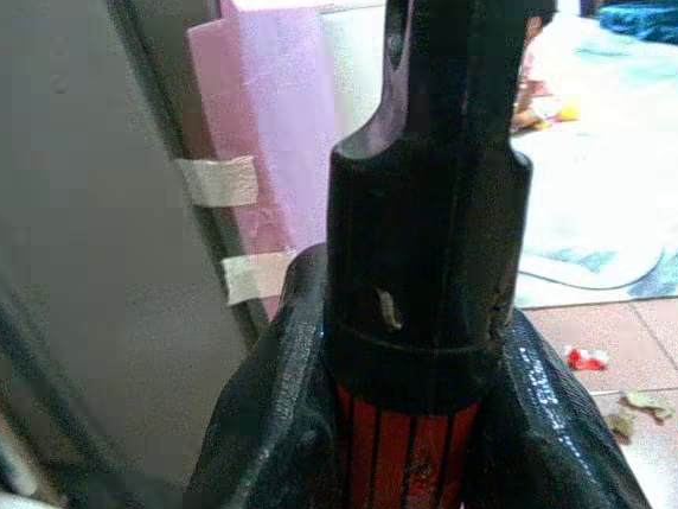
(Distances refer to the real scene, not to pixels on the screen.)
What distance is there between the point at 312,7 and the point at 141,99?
0.119 metres

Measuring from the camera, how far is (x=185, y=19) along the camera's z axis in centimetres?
26.9

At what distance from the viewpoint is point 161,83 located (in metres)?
0.289

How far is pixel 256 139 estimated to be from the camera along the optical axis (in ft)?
1.001

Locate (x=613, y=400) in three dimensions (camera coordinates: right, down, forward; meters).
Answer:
(0.594, 0.316, 1.018)

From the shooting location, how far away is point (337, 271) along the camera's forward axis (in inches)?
2.27

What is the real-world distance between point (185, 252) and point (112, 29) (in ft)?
0.492

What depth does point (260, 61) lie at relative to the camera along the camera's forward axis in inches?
11.18

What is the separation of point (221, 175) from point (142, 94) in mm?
65

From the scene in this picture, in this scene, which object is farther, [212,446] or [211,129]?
[211,129]

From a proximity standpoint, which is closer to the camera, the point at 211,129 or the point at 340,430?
the point at 340,430

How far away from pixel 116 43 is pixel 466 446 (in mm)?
296

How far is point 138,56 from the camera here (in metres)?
0.282

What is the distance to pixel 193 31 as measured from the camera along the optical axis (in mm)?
272

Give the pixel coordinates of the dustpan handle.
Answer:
(420, 218)

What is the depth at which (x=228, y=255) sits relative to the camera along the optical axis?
35.7 cm

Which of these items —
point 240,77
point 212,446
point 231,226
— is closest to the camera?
point 212,446

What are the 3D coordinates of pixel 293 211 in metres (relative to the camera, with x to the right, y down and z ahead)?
(-0.031, -0.030, 0.337)
